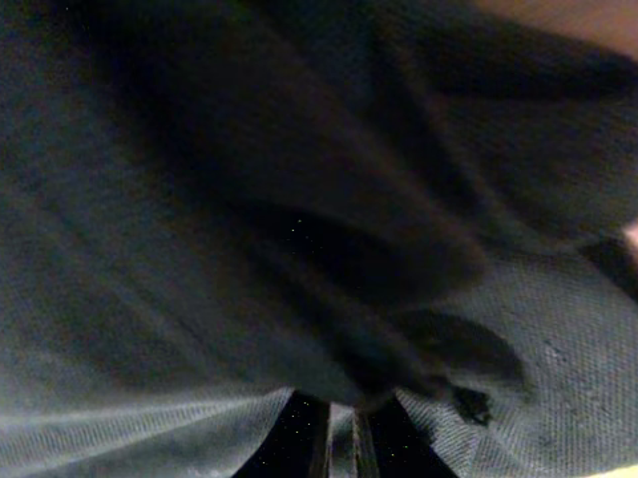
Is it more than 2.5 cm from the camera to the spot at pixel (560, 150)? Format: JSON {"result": true}
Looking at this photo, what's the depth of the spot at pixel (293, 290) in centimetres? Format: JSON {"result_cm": 7.7}
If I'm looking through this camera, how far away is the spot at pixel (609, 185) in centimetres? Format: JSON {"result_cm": 6.2}
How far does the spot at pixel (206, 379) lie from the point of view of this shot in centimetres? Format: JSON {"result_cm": 9.2}
